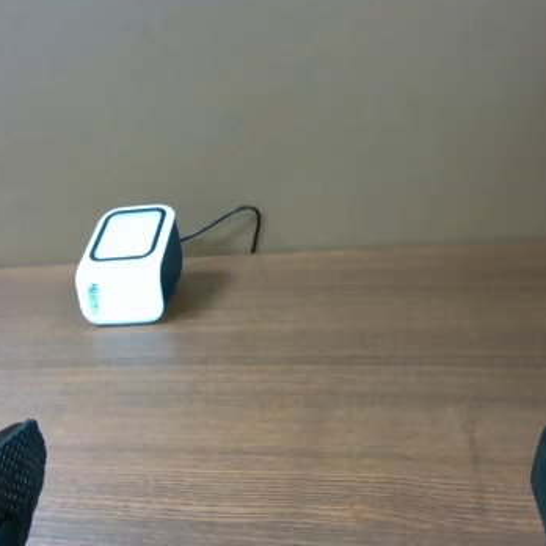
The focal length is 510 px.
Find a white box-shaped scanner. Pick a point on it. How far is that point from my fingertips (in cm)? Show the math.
Where the fingertips would meet: pixel (287, 448), depth ≈ 9.5 cm
White box-shaped scanner: pixel (127, 276), depth ≈ 49.6 cm
Forward = object depth - fingertip depth = 49.6 - 9.5 = 40.1 cm
Right of the fingertips ≈ -15.7 cm
Down from the fingertips ≈ -2.0 cm
Straight-line distance = √(forward² + right² + down²) = √(40.1² + (-15.7)² + (-2.0)²) = 43.1 cm
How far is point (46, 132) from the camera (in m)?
0.610
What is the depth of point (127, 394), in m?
0.413
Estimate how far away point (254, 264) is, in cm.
60.9
